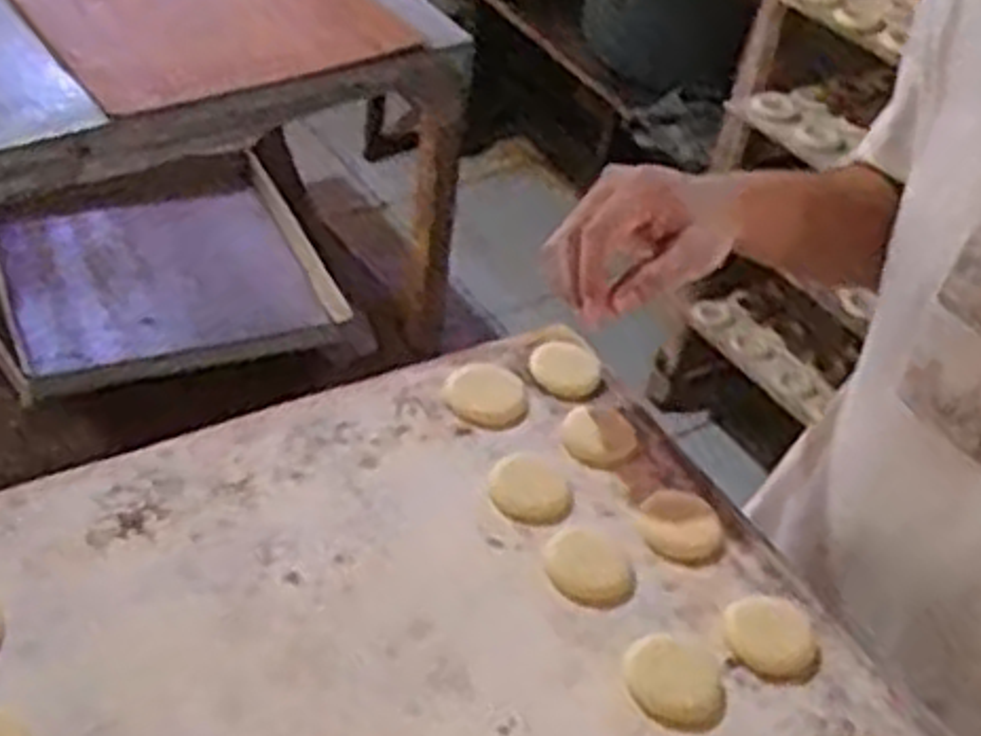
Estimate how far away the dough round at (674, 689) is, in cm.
68.3
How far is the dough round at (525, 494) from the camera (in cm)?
77.9
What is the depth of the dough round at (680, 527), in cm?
76.0
